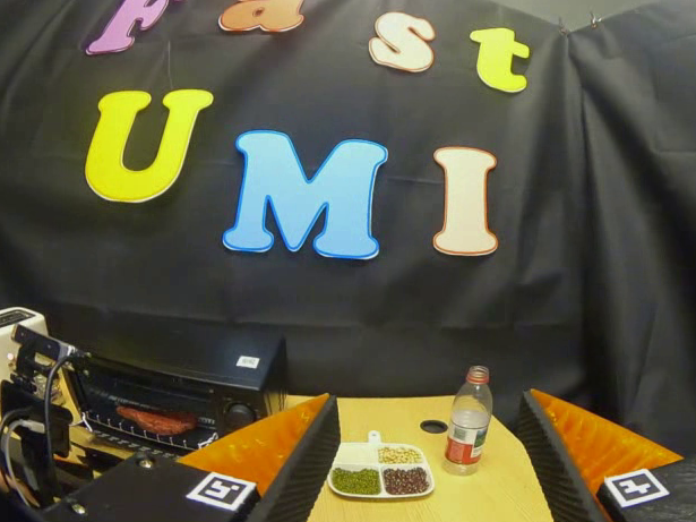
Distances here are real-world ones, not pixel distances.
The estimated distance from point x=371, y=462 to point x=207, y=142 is 30.6 in.
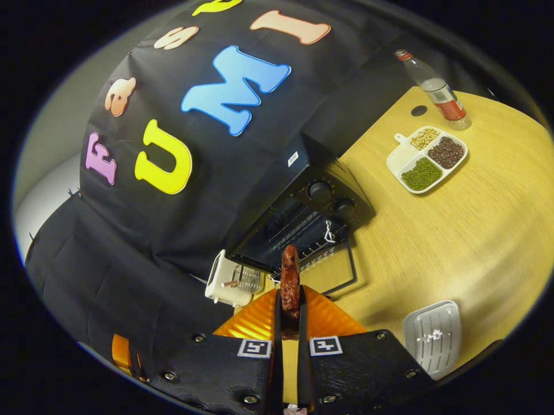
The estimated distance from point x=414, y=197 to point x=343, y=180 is 5.5 in.
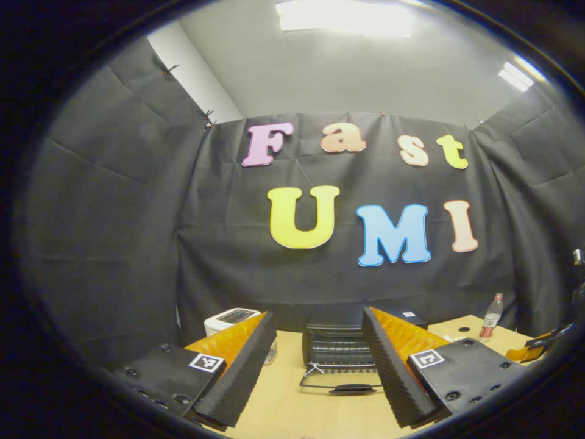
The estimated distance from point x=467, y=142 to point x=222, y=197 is 70.2 in.
